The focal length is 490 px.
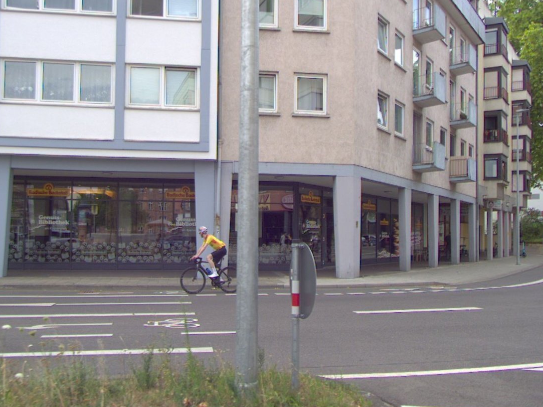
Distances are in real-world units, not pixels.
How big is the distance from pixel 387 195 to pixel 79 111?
17838 millimetres

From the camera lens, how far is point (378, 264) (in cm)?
2319

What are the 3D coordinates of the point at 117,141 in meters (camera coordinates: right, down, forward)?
(-4.85, -1.87, 15.14)

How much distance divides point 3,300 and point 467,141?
27.1 m

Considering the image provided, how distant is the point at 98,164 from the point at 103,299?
6477 millimetres

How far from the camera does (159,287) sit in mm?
13108

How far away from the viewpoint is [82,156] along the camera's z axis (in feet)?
50.4

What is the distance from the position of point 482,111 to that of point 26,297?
3002 centimetres

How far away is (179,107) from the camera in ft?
51.2

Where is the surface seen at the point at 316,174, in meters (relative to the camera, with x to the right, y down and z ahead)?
(1.58, -1.00, 17.77)

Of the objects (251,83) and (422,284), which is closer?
(251,83)

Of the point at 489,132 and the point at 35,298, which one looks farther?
the point at 489,132

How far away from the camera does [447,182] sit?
2658cm

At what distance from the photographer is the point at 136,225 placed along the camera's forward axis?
24608mm

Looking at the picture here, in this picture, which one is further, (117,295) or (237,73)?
(117,295)

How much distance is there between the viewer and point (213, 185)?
16.1 m

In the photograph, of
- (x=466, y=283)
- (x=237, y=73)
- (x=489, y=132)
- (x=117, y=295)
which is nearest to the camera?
(x=237, y=73)

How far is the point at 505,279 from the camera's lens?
1818 centimetres

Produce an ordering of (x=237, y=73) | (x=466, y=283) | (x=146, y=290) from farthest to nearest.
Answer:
(x=466, y=283) > (x=146, y=290) > (x=237, y=73)

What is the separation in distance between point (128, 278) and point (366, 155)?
9.34 meters

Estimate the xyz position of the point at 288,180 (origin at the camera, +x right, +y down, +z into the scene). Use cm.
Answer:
(64, -87, 1970)

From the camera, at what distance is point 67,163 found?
1526 centimetres

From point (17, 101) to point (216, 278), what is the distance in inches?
324
